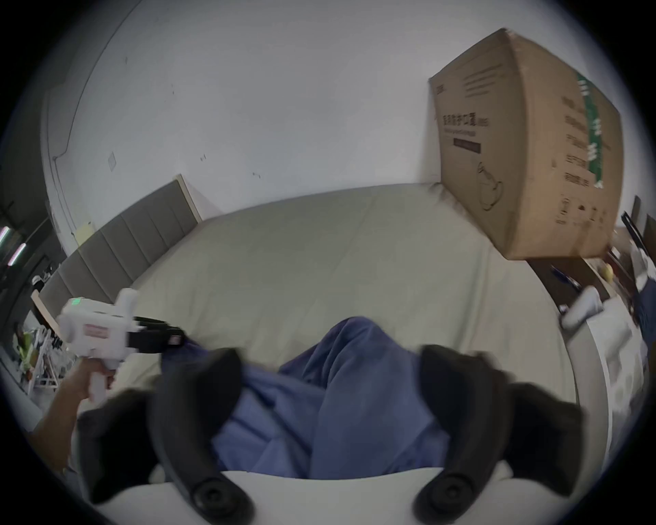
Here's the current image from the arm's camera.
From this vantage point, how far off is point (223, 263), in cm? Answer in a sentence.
Measured from the camera, point (223, 263) is 54 centimetres away.
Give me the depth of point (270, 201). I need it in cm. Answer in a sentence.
The z-distance from the camera to point (270, 201) is 102 centimetres.
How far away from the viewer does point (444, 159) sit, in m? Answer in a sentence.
The distance between the lens and point (444, 159) is 0.65 metres.
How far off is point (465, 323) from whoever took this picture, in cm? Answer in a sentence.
Point (465, 323) appears at a camera distance of 24 centimetres.
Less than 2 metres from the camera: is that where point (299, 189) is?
Yes
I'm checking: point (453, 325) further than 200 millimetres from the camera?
Yes
